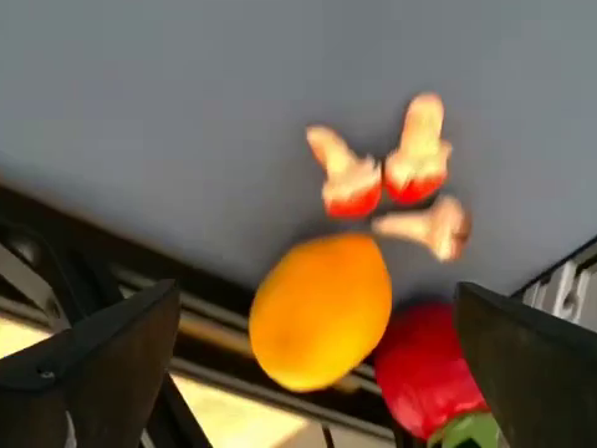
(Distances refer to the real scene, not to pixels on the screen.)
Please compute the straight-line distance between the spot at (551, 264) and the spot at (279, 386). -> 0.168 m
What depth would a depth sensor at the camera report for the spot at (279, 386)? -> 0.250 m
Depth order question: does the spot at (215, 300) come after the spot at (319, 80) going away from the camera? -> yes
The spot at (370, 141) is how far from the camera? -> 0.172 m
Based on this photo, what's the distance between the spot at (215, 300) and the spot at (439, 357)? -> 0.115 m
